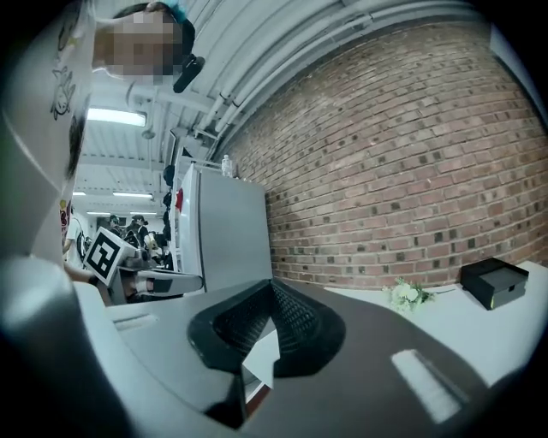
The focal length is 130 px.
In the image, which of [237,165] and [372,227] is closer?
[372,227]

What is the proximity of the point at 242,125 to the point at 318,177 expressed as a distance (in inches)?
53.97

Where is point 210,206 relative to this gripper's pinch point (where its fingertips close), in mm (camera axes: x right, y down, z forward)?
(-349, -121, 571)

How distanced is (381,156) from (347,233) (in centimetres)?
44.2

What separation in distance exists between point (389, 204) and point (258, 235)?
0.793 m

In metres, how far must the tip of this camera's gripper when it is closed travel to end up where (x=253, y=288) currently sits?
0.016

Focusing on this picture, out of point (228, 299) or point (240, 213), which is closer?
point (228, 299)

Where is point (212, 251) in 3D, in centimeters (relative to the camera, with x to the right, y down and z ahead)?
(-32.9, 17.4, 64.7)

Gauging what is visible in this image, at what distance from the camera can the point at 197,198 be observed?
630 mm

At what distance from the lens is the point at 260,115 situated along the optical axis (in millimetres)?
1189

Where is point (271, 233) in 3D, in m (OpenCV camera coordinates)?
(-0.025, 0.124, 1.043)

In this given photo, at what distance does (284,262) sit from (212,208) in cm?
62.5

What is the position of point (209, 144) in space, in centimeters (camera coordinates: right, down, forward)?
(-103.4, -119.6, 177.6)

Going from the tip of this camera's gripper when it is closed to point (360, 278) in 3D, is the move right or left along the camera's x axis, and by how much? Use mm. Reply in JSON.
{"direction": "right", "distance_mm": 466}

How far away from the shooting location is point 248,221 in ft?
2.810

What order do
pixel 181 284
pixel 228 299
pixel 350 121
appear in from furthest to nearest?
1. pixel 350 121
2. pixel 181 284
3. pixel 228 299

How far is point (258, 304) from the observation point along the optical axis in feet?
0.297

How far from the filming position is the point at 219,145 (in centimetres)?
188.5

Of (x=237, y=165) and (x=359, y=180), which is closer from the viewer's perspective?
(x=359, y=180)

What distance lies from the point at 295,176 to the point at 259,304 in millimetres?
882

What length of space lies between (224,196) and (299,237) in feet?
1.800

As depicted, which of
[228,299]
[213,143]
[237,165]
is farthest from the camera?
[213,143]

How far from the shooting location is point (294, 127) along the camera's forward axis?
2.882 ft

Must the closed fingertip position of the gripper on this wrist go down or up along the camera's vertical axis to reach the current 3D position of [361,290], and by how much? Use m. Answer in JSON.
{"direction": "down", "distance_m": 0.328}

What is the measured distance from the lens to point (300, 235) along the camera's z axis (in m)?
0.848

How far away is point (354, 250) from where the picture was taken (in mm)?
608

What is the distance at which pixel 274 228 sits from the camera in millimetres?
1019
